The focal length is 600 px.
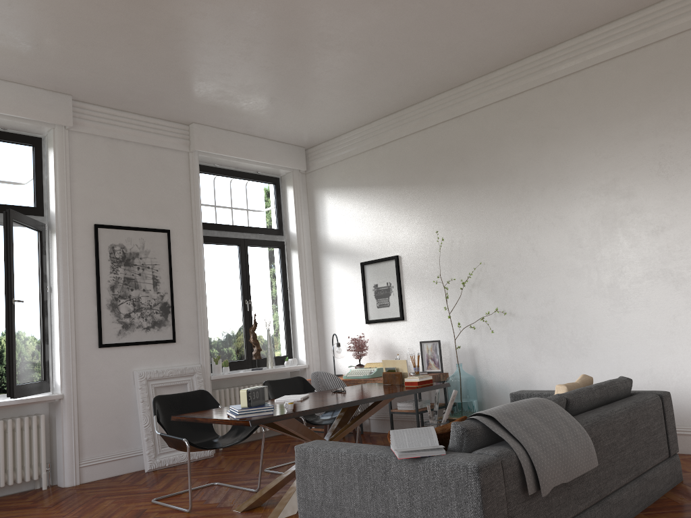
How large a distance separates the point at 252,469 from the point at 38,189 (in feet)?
12.1

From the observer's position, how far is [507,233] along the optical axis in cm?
643

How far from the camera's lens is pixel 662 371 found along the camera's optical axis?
17.5ft

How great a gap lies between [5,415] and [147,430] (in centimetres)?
136

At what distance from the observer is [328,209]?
839 centimetres

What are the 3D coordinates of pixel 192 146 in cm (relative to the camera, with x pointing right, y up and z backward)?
(-187, 154, -732)

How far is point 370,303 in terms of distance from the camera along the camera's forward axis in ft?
25.6

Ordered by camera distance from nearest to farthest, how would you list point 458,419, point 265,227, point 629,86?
1. point 458,419
2. point 629,86
3. point 265,227

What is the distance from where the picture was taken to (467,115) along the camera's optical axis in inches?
268

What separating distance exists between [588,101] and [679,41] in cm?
88

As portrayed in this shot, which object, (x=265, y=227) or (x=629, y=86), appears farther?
(x=265, y=227)

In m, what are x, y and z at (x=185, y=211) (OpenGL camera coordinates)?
(-1.93, 0.73, -7.25)

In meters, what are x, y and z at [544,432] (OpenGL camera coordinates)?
(1.02, -0.83, -3.08)

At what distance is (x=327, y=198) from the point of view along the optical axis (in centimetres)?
842

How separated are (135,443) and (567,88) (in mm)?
5812

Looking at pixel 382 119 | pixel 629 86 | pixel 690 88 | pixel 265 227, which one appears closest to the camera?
pixel 690 88

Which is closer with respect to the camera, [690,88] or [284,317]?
[690,88]

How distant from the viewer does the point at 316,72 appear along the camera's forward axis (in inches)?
245

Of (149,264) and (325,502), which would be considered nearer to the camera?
(325,502)

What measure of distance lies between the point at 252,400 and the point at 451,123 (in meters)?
4.30

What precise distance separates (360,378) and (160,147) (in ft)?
11.8

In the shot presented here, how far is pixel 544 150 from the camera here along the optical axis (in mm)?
6151

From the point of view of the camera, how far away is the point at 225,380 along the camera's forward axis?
7768 mm
